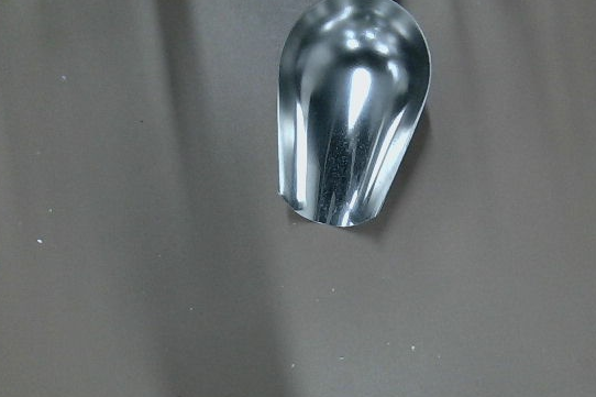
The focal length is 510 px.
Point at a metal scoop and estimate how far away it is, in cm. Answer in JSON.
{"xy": [354, 61], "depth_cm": 32.7}
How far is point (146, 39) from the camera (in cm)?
36.0
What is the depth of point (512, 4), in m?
0.35
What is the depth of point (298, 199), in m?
0.35
